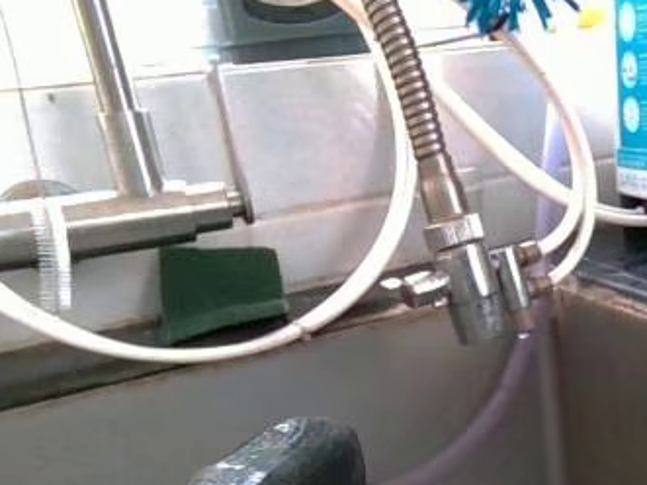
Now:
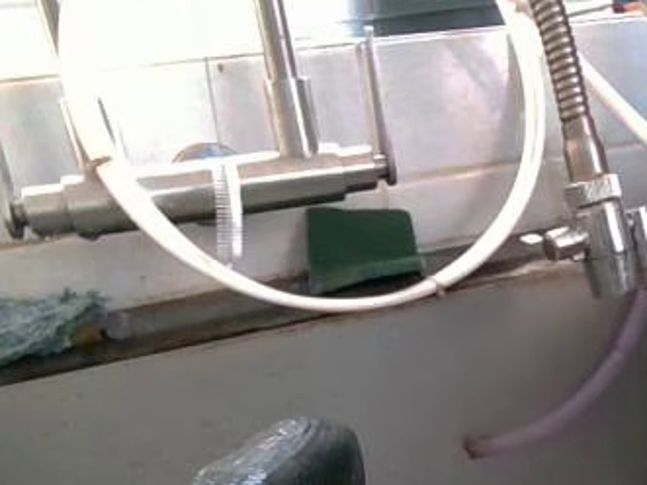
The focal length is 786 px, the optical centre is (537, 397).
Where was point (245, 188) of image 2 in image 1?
[75, 232]
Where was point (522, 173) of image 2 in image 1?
[394, 206]
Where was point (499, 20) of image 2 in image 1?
[364, 48]
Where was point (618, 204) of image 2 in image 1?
[481, 245]
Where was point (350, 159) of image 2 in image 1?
[200, 197]
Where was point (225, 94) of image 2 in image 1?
[60, 126]
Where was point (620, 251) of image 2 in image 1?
[485, 295]
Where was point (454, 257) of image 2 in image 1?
[323, 297]
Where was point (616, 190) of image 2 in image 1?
[478, 231]
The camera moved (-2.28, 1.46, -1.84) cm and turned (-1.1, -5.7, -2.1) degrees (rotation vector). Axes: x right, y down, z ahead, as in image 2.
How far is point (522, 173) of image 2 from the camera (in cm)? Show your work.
Match in image 1: (394, 206)
Lens distortion: small
Corrected for the turn = (394, 206) rotated by (1.1, 5.7, 2.1) degrees = (480, 189)
Shift in x = 480 - 522 = -42 px
Pixels from centre = 480 - 537 = -57 px
Depth = (focal length × move right - pixels from centre × move ahead) / shift = (786 × (-2.28) - (-57) × (-1.84)) / (-42) = (-1792.08 - 104.88) / (-42) = -1896.96 / (-42) = 45.2 cm
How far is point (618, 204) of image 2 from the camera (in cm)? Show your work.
Match in image 1: (481, 245)
Lens distortion: small
Corrected for the turn = (481, 245) rotated by (1.1, 5.7, 2.1) degrees = (565, 229)
Shift in x = 565 - 618 = -53 px
Pixels from centre = 565 - 537 = 28 px
Depth = (focal length × move right - pixels from centre × move ahead) / shift = (786 × (-2.28) - 28 × (-1.84)) / (-53) = (-1792.08 - (-51.52)) / (-53) = -1740.56 / (-53) = 32.8 cm
